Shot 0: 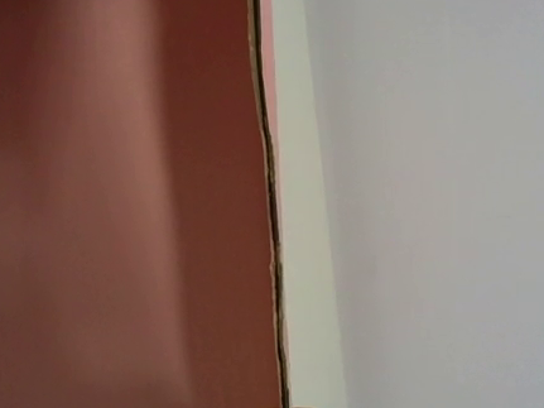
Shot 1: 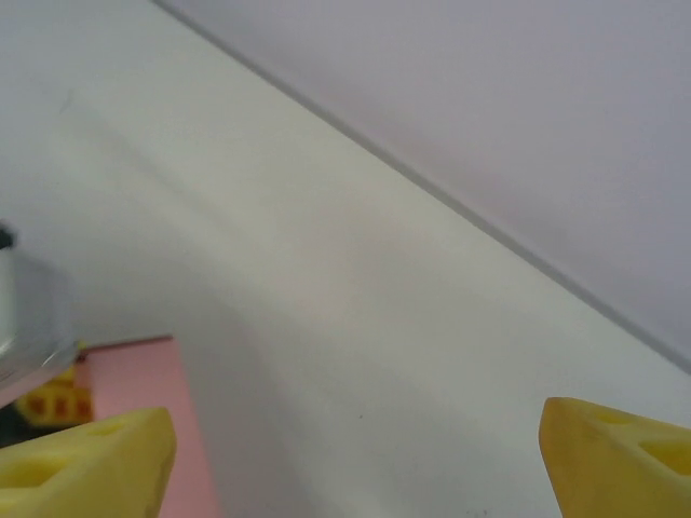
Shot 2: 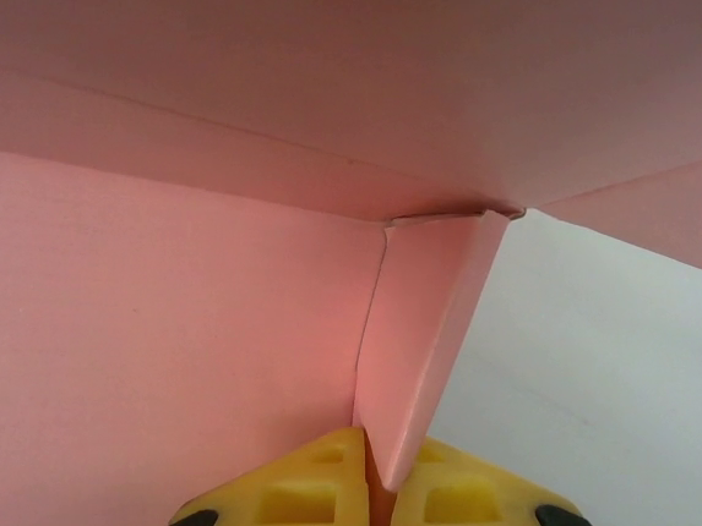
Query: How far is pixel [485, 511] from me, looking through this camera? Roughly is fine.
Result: About 0.07 meters
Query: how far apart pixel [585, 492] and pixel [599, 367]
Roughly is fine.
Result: About 0.09 meters
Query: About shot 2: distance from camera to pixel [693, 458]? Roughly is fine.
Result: About 0.32 meters
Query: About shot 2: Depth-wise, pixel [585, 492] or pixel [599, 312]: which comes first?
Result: Pixel [585, 492]
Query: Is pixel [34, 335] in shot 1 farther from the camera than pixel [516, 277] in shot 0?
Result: No
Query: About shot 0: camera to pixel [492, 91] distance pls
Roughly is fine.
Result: About 0.41 meters
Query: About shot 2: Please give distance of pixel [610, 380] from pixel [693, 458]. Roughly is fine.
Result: About 0.07 meters
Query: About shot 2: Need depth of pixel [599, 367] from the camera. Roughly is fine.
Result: About 0.35 meters
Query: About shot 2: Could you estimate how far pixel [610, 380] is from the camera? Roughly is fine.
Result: About 0.34 meters
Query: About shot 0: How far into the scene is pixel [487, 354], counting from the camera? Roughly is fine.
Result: About 0.47 meters
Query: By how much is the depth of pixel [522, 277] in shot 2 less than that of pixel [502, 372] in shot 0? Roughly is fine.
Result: 0.08 meters
